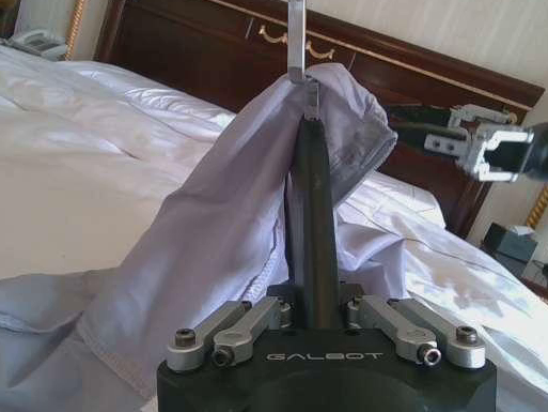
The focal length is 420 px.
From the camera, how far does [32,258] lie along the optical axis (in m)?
0.415

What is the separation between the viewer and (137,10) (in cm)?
199.2

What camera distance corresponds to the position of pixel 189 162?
0.861 metres

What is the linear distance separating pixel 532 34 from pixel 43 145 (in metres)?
1.701

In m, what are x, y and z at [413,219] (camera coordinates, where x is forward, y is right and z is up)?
(0.986, 0.332, -0.033)

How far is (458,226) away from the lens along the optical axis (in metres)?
1.693

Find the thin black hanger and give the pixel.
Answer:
[311, 202]

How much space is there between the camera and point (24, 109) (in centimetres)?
96.4

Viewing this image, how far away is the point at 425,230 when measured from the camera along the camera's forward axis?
0.938 metres

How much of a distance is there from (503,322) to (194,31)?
1.763 meters

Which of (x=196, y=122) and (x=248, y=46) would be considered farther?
(x=248, y=46)

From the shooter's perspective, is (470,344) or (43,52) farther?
(43,52)

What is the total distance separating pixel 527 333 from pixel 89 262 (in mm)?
628

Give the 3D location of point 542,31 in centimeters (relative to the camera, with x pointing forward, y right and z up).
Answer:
(153.6, 101.9, 66.2)

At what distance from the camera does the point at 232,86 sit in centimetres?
190.3

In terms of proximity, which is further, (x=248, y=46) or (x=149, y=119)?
(x=248, y=46)

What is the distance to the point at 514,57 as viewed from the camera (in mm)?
1577

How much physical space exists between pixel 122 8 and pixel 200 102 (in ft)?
2.322
